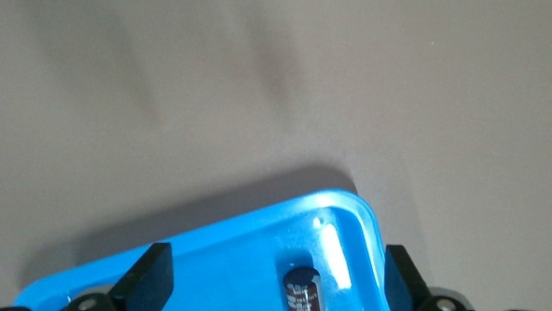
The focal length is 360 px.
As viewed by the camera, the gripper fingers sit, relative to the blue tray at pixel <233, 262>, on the right.
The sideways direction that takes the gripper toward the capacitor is right.
